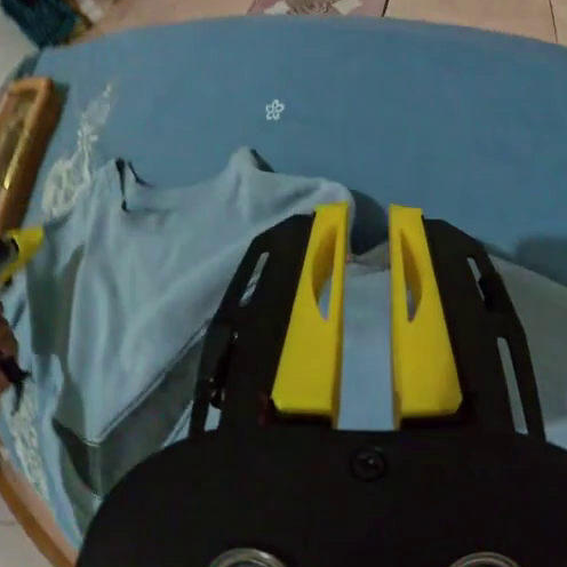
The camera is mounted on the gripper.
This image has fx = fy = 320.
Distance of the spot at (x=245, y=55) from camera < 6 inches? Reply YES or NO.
NO.
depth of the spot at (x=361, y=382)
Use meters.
0.227
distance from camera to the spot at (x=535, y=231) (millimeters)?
179
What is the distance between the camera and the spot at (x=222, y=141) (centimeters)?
29.9
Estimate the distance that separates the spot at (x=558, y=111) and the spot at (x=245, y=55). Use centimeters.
32.4
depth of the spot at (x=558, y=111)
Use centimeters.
16.6
